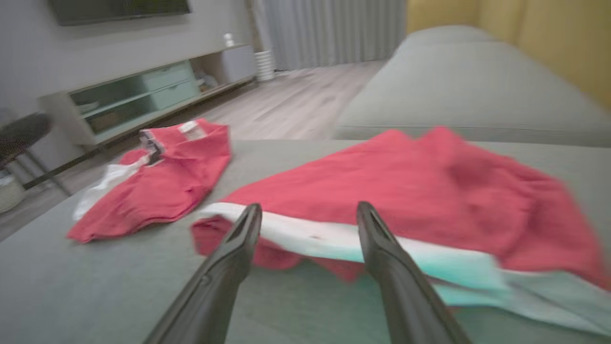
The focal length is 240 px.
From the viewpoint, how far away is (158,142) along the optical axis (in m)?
0.363

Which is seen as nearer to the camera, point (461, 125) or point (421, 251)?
point (421, 251)

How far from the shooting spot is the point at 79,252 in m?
0.264

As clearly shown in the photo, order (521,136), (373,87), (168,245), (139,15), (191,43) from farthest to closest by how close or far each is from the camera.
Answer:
(191,43) > (139,15) > (373,87) > (521,136) > (168,245)

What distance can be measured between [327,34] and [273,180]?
3.790 meters

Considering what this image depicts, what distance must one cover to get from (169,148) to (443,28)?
2314mm

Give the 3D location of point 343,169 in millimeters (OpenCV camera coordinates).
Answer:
(31, -18, 194)

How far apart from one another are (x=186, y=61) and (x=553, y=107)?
2.443 m

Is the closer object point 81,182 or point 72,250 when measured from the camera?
point 72,250

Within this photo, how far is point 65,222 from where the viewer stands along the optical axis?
0.331 metres

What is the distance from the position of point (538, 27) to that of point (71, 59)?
8.957 ft

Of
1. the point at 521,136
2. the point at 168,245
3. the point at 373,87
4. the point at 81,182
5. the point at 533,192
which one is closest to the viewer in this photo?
the point at 533,192

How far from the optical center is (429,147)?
0.625 ft

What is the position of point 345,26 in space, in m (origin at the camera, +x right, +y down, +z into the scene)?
(0.536, -2.227, 3.140)

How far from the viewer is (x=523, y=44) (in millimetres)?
1010

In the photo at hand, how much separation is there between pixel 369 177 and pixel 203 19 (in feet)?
10.538

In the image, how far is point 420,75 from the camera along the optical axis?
683 mm

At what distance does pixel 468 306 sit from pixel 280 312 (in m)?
0.120

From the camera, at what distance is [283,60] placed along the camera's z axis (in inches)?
146.18

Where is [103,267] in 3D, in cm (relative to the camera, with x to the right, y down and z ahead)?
(-20.8, 7.9, 23.5)

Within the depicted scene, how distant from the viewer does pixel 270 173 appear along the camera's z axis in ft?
1.047

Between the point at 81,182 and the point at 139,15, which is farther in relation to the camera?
the point at 139,15

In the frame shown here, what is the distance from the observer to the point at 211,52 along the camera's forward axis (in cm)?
230.4
